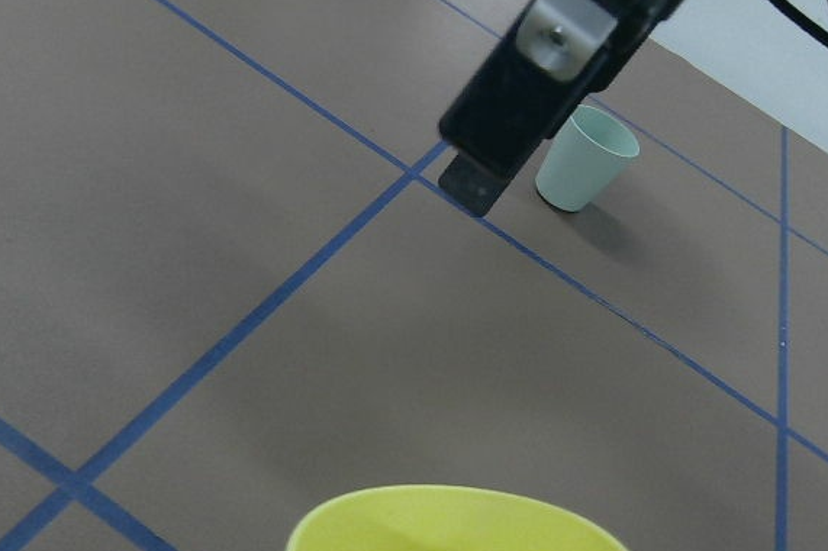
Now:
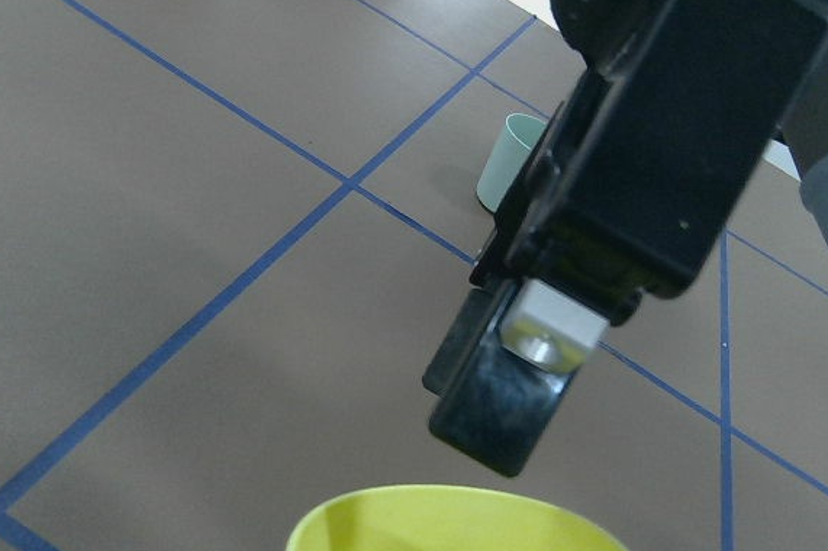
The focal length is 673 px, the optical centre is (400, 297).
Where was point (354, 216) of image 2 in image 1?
[415, 206]
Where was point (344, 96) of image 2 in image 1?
[404, 84]
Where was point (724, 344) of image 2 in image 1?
[783, 345]
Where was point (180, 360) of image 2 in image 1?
[250, 344]
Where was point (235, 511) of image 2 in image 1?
[303, 492]
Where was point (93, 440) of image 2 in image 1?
[171, 418]
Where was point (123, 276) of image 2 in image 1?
[197, 260]
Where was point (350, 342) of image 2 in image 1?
[411, 332]
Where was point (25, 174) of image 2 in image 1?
[104, 159]
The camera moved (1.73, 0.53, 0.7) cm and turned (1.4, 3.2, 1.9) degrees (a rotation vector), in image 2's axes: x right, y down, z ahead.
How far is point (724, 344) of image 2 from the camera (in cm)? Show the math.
In image 1: (783, 345)
Lens distortion: small
Corrected for the turn = (783, 345) rotated by (-1.4, -3.2, -1.9) degrees = (737, 348)
Disparity in x = 737 − 724 = 13 px
Pixels from centre = 737 − 400 = 337 px
Depth = (focal length × move right − pixels from centre × move ahead) / disparity = (673 × 1.73 − 337 × 0.7) / 13 = (1164.29 − 235.9) / 13 = 928.39 / 13 = 71.4 cm
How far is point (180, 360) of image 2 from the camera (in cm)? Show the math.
In image 1: (250, 344)
Lens distortion: small
Corrected for the turn = (250, 344) rotated by (-1.4, -3.2, -1.9) degrees = (212, 367)
Disparity in x = 212 − 180 = 32 px
Pixels from centre = 212 − 400 = -188 px
Depth = (focal length × move right − pixels from centre × move ahead) / disparity = (673 × 1.73 − (-188) × 0.7) / 32 = (1164.29 − (-131.6)) / 32 = 1295.89 / 32 = 40.5 cm
